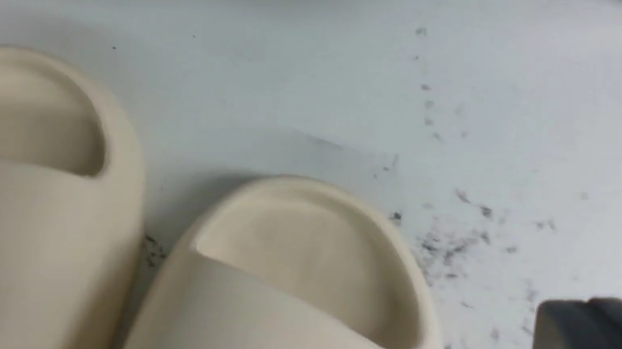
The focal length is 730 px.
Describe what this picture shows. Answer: Two cream-colored, slipper-like objects with rounded ends rest on a pale surface marked with dark specks and smudges, with a dark object at the lower right corner.
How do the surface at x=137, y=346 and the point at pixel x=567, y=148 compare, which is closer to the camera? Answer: surface at x=137, y=346
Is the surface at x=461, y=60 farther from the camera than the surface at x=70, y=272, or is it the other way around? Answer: surface at x=461, y=60
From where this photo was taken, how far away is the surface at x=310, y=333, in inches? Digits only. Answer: 8.6
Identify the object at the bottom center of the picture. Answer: It is a smooth cream-colored object with a rounded rim that looks like a slide sandal.
